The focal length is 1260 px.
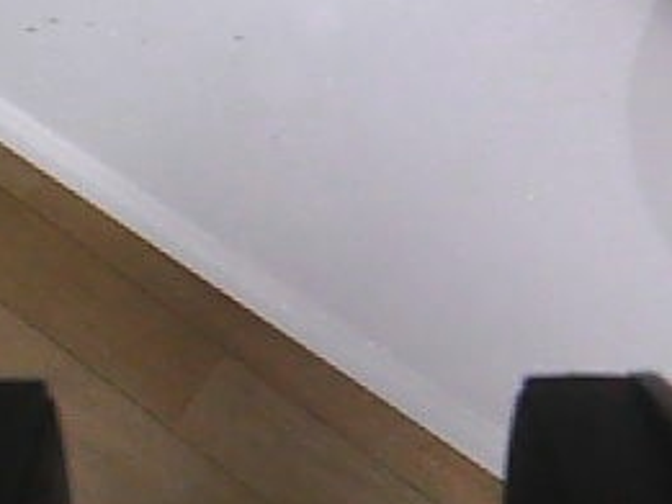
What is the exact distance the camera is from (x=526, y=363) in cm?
32.2

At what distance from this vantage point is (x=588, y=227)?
0.33 metres

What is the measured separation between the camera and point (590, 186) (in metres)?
0.34

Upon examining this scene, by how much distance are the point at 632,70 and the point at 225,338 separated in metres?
0.80

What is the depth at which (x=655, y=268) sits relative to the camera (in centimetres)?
32.9

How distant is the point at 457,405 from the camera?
31.8 centimetres

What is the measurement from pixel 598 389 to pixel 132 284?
1.03 metres

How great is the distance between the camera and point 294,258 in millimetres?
327

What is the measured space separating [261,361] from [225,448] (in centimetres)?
7.9

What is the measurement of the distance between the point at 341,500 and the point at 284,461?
5.6 centimetres

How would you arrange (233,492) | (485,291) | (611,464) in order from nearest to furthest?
(611,464) < (485,291) < (233,492)

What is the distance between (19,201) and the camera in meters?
1.14

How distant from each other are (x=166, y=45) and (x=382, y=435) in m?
0.79

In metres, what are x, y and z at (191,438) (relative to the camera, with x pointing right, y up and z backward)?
(-0.123, -0.157, -1.089)

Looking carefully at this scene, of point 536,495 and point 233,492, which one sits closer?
point 536,495

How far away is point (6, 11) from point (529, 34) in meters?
0.14

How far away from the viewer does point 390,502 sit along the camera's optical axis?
3.545 feet

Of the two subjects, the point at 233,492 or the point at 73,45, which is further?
the point at 233,492

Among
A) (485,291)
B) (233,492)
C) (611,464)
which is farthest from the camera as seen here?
(233,492)

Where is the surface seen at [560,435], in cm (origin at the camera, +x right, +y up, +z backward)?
(1.8, -1.5, -10.7)

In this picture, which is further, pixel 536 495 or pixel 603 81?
pixel 603 81

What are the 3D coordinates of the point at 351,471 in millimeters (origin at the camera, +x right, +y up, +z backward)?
(12, -182, -1086)

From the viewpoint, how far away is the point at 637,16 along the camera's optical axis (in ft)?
1.14
